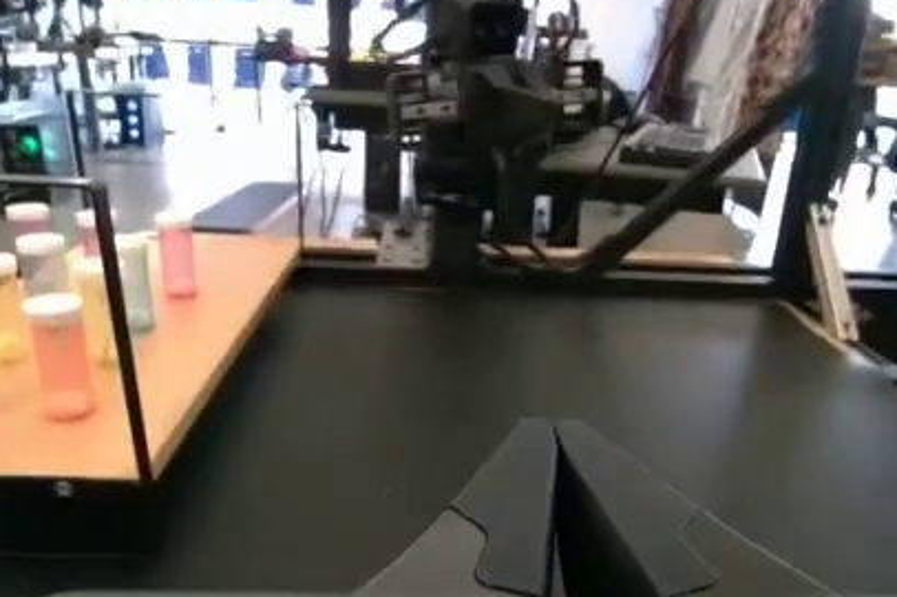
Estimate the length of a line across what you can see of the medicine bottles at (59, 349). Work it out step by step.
Physical size ≈ 6.6 cm
Edge pixels: (49, 292), (72, 421)
Apparent size = √((72 − 49)² + (421 − 292)²) = 131 px
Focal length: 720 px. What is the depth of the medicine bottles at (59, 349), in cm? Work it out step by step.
Depth = focal length × physical size / apparent size = 720 × 6.6 / 131 = 36.3 cm
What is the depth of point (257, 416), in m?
0.47
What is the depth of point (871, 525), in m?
0.39
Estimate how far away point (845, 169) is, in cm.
72.5
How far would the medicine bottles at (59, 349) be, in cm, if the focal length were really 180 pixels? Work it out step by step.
Depth = focal length × physical size / apparent size = 180 × 6.6 / 131 = 9.1 cm
